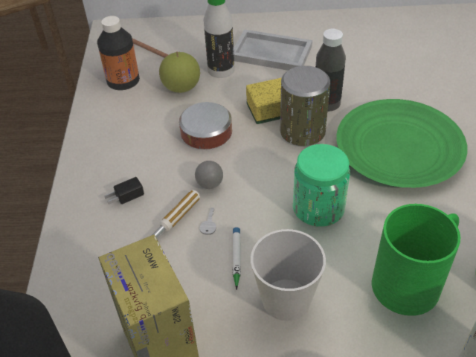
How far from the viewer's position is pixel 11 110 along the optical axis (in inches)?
97.18

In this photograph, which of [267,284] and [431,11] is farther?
[431,11]

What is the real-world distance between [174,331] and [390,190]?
42.6 centimetres

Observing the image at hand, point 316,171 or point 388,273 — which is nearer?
point 388,273

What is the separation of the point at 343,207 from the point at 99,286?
1.149ft

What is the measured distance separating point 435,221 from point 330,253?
0.504ft

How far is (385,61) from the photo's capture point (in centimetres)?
113.0

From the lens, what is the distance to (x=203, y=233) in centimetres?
87.2

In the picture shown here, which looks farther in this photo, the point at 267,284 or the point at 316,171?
the point at 316,171

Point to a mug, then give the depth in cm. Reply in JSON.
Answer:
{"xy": [420, 242], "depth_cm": 79.3}

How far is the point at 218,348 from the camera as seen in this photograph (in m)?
0.751

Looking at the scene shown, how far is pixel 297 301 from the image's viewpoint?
72.7 centimetres

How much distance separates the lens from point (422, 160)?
0.950m

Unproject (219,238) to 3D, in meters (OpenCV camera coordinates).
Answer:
(-0.026, 0.084, 0.866)

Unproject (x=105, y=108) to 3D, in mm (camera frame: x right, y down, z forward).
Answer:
(-231, -122, 1068)

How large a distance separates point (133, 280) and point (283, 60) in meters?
0.611

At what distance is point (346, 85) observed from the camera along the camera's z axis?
42.81 inches

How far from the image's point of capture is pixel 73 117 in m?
1.054

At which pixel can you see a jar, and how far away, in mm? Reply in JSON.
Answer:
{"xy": [320, 184], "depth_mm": 807}
